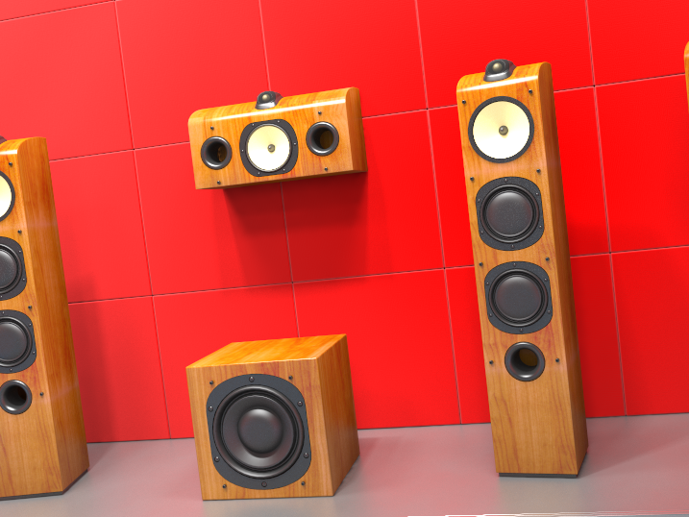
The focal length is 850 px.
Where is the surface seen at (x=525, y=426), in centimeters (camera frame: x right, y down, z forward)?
(45, 42, 214)

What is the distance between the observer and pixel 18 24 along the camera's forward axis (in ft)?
9.59

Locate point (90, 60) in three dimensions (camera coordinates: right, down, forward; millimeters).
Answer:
(-859, -672, 2874)

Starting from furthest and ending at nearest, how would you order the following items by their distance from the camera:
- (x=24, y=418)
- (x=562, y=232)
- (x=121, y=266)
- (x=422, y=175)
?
(x=121, y=266), (x=422, y=175), (x=24, y=418), (x=562, y=232)

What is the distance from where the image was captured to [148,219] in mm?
2880

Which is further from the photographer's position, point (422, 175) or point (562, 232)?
point (422, 175)

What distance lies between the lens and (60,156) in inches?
115

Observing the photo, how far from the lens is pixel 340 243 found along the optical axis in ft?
9.00

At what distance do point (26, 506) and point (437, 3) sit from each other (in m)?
1.90

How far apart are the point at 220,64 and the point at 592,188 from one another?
48.9 inches

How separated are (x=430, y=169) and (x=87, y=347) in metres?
1.34

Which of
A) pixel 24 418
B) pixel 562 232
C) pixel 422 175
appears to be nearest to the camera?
pixel 562 232

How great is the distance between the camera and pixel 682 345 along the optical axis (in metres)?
2.54

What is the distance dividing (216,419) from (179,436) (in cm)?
77

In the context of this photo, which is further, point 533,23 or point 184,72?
point 184,72

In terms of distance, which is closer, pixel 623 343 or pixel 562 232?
pixel 562 232

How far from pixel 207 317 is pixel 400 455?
0.83 metres

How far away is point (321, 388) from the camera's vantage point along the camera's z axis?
7.10 feet

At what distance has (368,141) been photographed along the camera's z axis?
2.69m

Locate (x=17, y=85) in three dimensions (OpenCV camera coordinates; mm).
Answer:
(-1133, -602, 2941)

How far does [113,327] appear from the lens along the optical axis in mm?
2943

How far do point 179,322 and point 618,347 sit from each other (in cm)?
142

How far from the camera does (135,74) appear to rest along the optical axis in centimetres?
284
